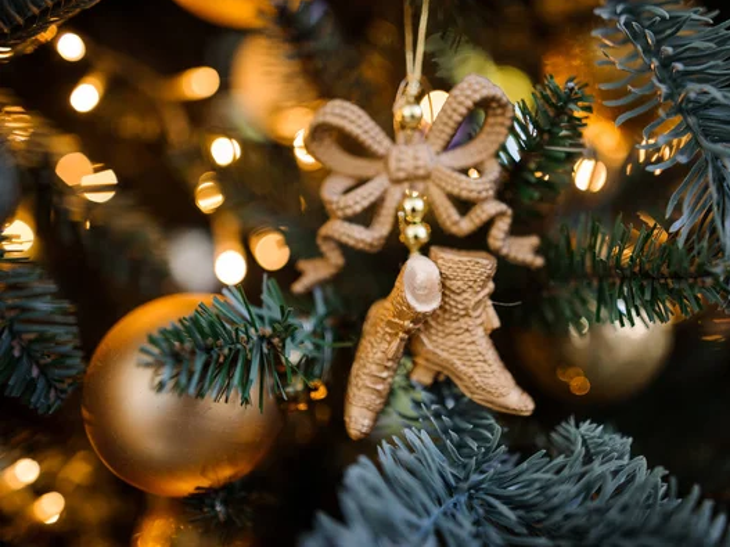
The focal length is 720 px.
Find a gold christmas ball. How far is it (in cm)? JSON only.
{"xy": [166, 418], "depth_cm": 24.7}
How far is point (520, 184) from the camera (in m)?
0.263
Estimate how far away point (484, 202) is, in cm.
25.0
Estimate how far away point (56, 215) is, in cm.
29.6
